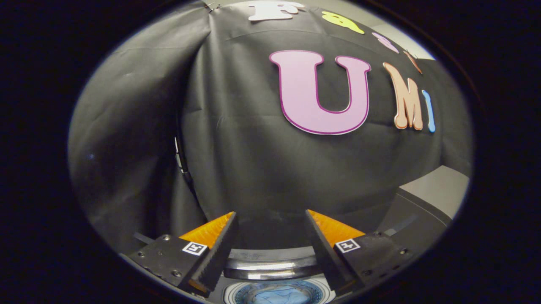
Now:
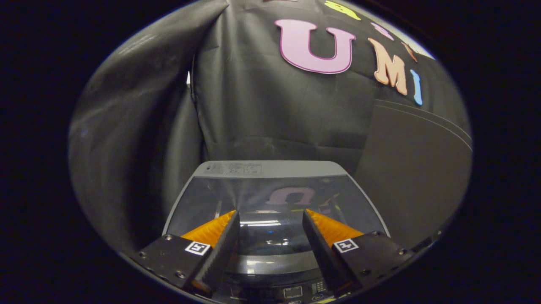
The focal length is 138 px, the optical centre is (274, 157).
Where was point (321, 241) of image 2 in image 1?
on the gripper
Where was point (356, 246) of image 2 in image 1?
on the gripper
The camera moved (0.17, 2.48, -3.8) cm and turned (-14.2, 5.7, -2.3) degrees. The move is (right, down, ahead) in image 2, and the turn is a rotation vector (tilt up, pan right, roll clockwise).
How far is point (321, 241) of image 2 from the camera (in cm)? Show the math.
In image 1: it moves with the camera, so can't triangulate
Estimated depth ≈ 8.3 cm
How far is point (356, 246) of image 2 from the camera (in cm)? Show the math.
In image 1: it moves with the camera, so can't triangulate
Estimated depth ≈ 5.9 cm
